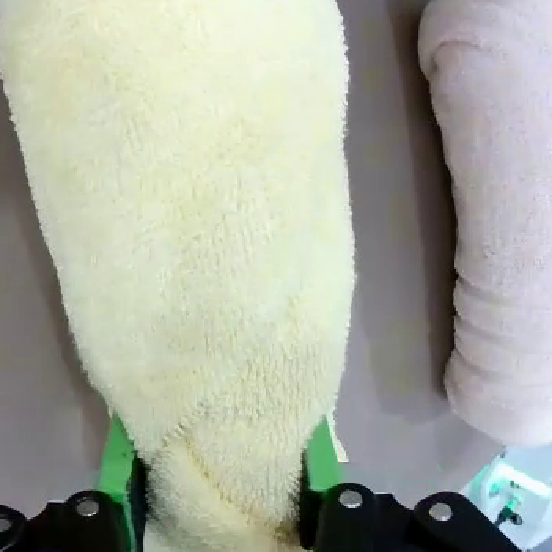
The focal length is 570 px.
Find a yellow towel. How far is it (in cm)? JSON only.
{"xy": [183, 205], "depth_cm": 10.2}
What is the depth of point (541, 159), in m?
0.192
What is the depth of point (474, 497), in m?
0.590
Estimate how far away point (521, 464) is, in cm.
58.1
